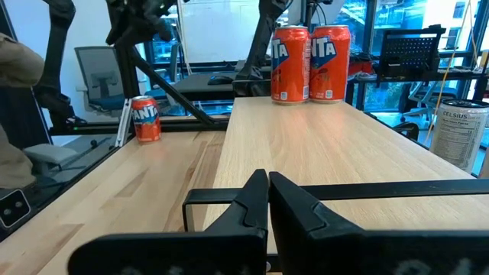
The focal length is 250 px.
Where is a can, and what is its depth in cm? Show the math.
Location: (330, 46)
Edges: (310, 62), (347, 65)
Size in the image = √((347 - 310)² + (65 - 62)²) = 37 px
Actual size ≈ 6.1 cm
Depth = focal length · actual size / size in the image = 250 · 6.1 / 37 = 41.2 cm
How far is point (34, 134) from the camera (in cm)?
98.5
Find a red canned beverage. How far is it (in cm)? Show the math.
Location: (145, 114)
Edges: (143, 95), (149, 141)
Size in the image = √((149 - 143)² + (141 - 95)²) = 46 px
Actual size ≈ 12.9 cm
Depth = focal length · actual size / size in the image = 250 · 12.9 / 46 = 70.1 cm
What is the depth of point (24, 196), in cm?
37.5
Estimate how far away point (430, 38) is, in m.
1.83
